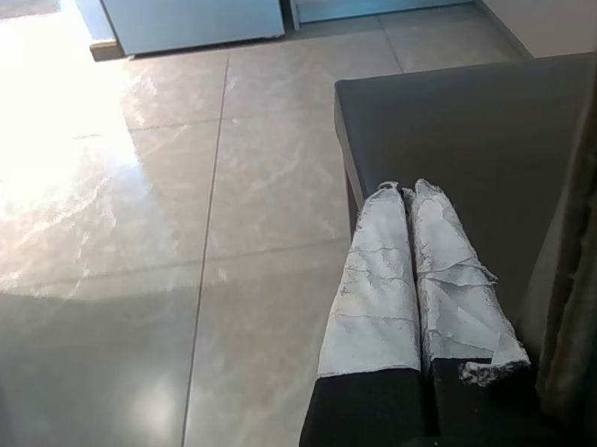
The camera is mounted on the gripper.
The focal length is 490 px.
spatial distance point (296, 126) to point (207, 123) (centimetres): 24.3
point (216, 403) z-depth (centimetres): 81.7
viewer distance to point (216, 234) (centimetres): 107.7
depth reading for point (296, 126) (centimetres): 130.7
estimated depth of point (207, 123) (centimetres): 136.4
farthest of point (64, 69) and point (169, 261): point (64, 69)
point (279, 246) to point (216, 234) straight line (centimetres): 14.4
